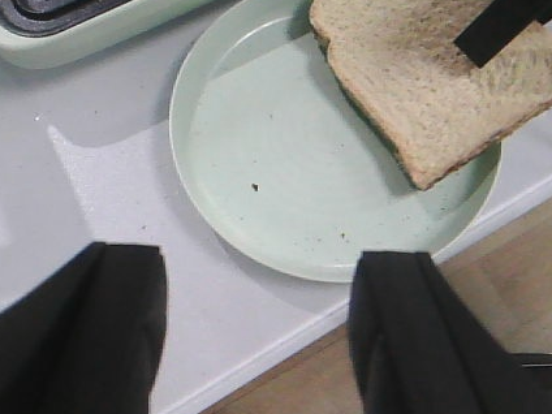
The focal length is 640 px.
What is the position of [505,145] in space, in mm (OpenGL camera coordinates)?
(134, 36, -375)

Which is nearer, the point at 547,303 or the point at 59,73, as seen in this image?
the point at 59,73

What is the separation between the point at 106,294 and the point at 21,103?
0.311 metres

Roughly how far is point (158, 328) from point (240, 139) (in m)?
0.264

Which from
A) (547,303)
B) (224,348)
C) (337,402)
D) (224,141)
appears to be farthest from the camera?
(547,303)

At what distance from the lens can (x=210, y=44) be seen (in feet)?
1.209

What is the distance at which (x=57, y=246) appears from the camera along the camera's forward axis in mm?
351

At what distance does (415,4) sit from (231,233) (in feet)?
0.555

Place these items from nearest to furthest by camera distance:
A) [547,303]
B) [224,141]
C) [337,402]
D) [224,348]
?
[224,348] < [224,141] < [337,402] < [547,303]

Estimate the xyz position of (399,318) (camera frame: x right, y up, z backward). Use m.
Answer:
(0.018, -0.016, -0.095)

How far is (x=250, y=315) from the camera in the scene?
0.344 m

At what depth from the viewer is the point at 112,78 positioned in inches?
14.97

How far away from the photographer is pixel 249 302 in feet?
1.135

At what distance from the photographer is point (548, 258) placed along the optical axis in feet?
3.734

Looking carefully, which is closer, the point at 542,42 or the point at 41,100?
the point at 542,42

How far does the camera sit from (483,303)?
43.85 inches

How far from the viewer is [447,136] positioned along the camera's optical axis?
1.117ft

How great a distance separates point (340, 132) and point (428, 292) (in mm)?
274

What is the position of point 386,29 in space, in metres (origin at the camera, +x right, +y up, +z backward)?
(0.063, 0.102, -0.361)

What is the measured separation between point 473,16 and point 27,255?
0.925ft

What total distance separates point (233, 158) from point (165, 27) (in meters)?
0.099

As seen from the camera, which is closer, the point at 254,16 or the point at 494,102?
the point at 494,102

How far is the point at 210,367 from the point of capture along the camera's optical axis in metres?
0.337
